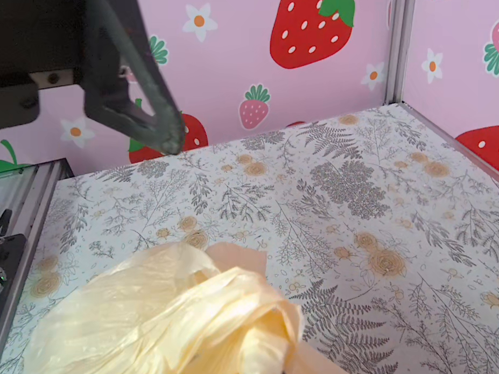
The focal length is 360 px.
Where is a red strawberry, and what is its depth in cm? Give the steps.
Location: (312, 26)
Edges: (278, 7), (353, 18)
Span in pixels = √((353 - 278)² + (18 - 7)²) = 76 px
Actual span ≈ 15.8 cm
Depth = focal length · actual span / span in pixels = 360 · 15.8 / 76 = 74.8 cm
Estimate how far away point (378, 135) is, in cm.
69.7
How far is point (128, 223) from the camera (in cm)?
57.1
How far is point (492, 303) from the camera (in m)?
0.41
